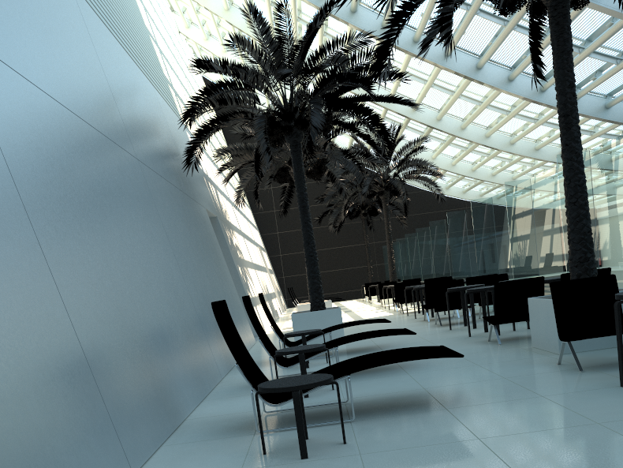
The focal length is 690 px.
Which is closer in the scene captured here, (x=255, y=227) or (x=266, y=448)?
(x=266, y=448)

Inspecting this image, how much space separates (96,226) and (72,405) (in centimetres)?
254

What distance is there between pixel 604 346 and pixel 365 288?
24621mm

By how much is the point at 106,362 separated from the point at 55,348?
0.88 m

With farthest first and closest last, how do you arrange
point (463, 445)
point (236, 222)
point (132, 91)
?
point (236, 222) > point (132, 91) > point (463, 445)

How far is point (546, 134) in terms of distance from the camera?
25.7 metres

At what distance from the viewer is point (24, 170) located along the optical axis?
516 cm

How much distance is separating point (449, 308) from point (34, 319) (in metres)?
10.5

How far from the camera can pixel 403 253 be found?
30.7m

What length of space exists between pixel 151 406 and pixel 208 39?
1145 inches

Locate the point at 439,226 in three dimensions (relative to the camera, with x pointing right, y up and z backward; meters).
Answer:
(4.07, 0.23, -22.22)

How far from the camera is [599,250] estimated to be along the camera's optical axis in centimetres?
1073

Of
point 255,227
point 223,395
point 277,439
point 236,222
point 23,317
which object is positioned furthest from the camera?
point 255,227

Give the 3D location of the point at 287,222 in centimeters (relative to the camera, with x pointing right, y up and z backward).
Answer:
(-134, 60, -3900)

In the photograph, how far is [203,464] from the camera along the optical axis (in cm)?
480

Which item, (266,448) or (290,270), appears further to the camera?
(290,270)

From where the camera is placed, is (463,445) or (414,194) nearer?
(463,445)

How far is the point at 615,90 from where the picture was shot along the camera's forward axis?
20069 mm

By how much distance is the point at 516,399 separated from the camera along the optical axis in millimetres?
5660

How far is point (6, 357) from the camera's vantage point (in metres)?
3.63

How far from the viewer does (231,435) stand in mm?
5710

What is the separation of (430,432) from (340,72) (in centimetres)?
948

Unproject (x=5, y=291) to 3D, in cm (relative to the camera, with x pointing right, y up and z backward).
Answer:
(-176, -33, -398)
